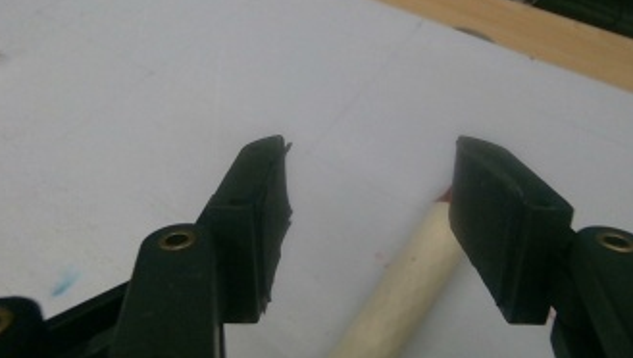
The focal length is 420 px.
Input: Estimate depth: point column 226, row 41.
Output: In this image, the depth of point column 226, row 41 is roughly 28.6 cm.
Input: Estimate depth: point column 254, row 174.
Output: In this image, the depth of point column 254, row 174 is roughly 8.5 cm.
Input: Estimate depth: point column 545, row 49.
Output: In this image, the depth of point column 545, row 49 is roughly 30.6 cm.
Input: Estimate depth: point column 81, row 124.
Output: In this image, the depth of point column 81, row 124 is roughly 24.2 cm.
